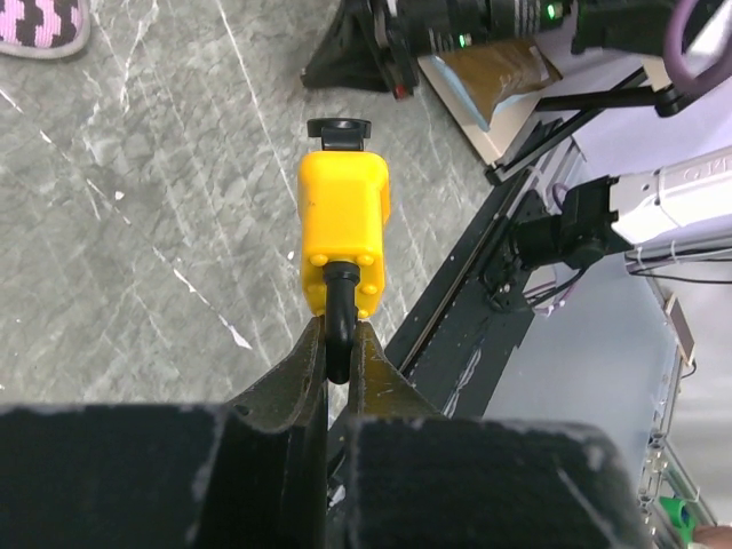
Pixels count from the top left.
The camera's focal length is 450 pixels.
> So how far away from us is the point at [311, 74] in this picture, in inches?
That's 14.7 inches.
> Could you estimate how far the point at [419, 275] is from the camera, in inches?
Roughly 19.5 inches.
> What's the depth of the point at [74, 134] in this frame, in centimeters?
About 31.0 centimeters.
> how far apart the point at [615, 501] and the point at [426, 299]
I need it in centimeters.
The distance is about 47.0 centimeters.
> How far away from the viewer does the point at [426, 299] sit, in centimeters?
That's 49.9 centimeters.
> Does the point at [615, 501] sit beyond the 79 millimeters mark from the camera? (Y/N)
N
